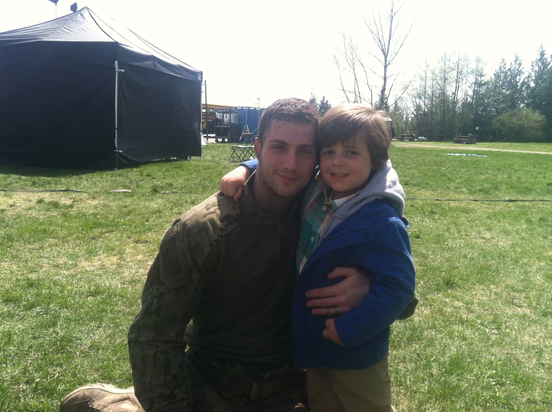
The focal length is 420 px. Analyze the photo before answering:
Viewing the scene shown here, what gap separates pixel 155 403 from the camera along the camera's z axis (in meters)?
1.77

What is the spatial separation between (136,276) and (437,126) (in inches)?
2020

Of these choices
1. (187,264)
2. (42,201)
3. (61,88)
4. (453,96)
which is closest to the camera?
(187,264)

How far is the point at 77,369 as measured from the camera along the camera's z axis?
279cm

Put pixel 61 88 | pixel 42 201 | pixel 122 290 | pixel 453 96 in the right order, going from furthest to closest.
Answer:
1. pixel 453 96
2. pixel 61 88
3. pixel 42 201
4. pixel 122 290

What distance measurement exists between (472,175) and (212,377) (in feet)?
43.1

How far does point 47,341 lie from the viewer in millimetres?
3047

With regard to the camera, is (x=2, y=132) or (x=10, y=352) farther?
(x=2, y=132)

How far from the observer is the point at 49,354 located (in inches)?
114

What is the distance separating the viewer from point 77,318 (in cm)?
340

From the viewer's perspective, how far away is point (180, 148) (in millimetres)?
15086

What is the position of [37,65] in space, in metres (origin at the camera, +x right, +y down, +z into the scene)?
(-6.23, -3.68, 11.05)

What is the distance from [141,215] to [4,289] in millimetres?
2844

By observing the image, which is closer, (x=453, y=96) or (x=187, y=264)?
(x=187, y=264)

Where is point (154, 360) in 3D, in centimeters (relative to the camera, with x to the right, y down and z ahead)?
(-51, 65, 178)

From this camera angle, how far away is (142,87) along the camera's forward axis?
40.4 feet

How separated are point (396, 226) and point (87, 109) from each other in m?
11.3

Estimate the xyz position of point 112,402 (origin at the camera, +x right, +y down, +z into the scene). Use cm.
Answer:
(-82, 98, 212)

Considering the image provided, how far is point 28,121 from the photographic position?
11.4 m

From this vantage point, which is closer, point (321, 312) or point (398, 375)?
point (321, 312)

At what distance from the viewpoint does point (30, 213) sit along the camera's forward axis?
6293 millimetres

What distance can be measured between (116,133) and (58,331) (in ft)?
30.2

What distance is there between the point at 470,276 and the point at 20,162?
1145cm
